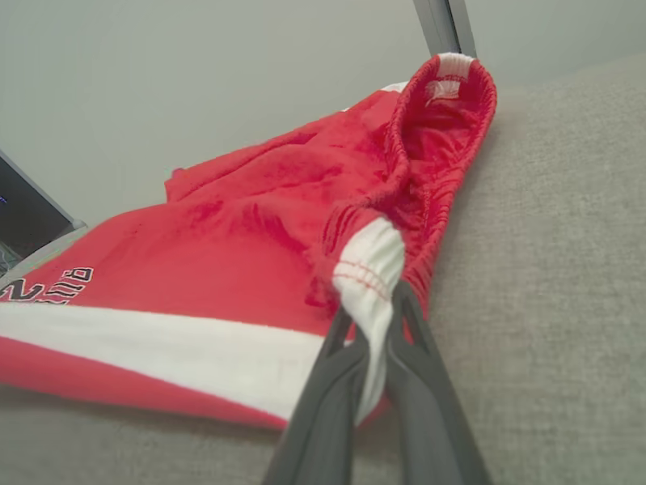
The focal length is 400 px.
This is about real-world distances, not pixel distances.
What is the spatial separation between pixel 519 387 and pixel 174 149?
837 mm

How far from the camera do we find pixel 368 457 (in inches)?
4.17

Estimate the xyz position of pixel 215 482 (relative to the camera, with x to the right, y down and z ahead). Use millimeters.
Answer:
(-34, 76, 128)

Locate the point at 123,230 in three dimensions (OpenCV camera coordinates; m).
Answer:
(-0.129, -0.008, 0.275)

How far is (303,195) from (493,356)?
0.130 metres

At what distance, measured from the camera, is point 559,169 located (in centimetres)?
16.0

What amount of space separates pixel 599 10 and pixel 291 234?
1.642 ft

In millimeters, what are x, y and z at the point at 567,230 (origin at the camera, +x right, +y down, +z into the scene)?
(86, -4, 132)

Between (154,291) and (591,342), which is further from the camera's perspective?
(154,291)

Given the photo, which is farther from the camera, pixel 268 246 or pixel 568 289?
pixel 268 246

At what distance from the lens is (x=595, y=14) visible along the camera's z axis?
43.9cm

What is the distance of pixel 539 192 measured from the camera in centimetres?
15.5

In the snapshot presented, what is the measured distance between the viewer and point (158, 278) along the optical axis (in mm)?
214

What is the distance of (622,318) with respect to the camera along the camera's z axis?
99 millimetres

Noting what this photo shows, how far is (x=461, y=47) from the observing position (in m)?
0.522

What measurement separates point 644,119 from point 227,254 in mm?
205

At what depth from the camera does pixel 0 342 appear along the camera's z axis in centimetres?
15.8

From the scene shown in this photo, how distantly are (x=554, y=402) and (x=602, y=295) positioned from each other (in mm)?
37

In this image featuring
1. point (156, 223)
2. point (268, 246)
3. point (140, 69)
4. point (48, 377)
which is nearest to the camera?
point (48, 377)

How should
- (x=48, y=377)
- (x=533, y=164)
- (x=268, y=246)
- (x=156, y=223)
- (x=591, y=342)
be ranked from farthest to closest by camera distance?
(x=156, y=223), (x=268, y=246), (x=533, y=164), (x=48, y=377), (x=591, y=342)

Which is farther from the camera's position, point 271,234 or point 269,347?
point 271,234

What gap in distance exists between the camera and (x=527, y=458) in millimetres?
87

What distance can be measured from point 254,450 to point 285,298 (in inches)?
2.18
